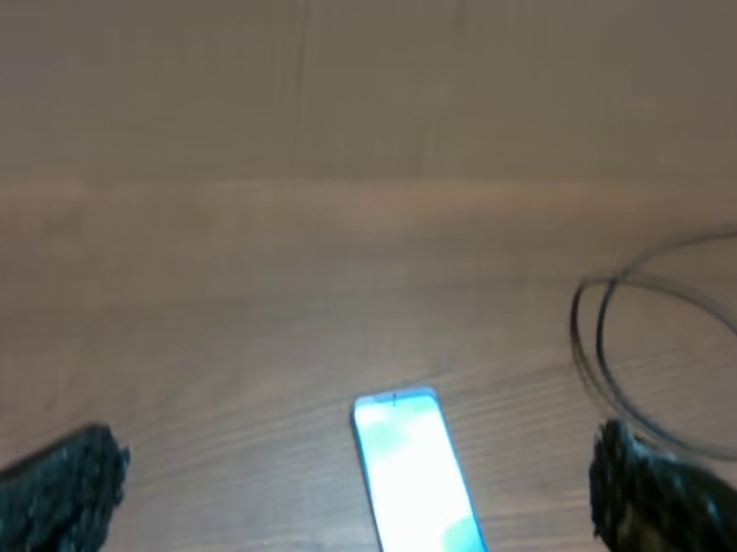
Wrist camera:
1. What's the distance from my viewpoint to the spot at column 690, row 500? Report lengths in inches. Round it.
About 3 in
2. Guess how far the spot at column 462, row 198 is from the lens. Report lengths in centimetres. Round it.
About 61 cm
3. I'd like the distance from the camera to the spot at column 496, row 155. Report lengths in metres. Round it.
About 0.61 m
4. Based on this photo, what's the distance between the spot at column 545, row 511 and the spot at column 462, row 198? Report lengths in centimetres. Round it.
About 35 cm
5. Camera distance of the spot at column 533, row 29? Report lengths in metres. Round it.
About 0.49 m
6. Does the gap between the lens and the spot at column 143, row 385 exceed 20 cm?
Yes
